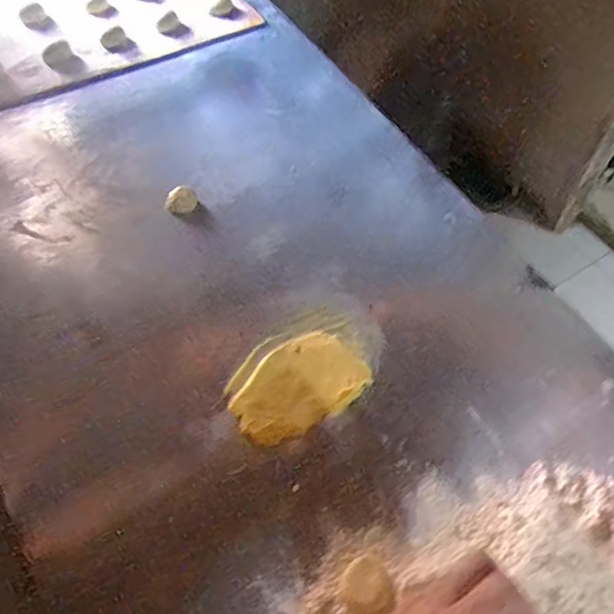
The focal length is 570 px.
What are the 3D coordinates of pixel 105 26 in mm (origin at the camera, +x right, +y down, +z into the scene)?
(-311, -434, 880)

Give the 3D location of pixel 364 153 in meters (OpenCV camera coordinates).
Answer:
(0.083, -0.220, 0.819)

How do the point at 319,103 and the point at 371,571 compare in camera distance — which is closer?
the point at 371,571

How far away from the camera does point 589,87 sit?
1629 mm

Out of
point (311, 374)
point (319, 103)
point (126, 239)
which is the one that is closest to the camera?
point (311, 374)

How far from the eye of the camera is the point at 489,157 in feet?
6.079

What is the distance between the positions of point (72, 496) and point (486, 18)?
1.607 meters

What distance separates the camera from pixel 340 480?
1.829 feet

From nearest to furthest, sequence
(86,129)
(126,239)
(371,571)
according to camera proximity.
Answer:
(371,571) → (126,239) → (86,129)

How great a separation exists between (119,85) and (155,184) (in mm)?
196

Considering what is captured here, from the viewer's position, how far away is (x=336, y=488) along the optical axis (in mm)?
553

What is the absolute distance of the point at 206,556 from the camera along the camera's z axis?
52.9cm

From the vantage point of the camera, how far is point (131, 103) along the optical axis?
2.728 feet

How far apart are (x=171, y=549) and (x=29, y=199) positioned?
44.5 centimetres

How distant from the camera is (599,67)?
159.1 cm

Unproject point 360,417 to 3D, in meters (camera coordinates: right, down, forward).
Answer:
(0.055, 0.113, 0.587)

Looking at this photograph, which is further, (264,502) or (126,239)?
(126,239)

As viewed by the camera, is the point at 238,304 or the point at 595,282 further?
the point at 595,282

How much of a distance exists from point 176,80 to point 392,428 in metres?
0.638

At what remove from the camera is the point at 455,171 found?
75.45 inches

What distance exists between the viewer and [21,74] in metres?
0.825

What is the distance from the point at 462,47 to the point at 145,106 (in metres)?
1.166

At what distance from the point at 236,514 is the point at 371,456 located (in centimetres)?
14.3
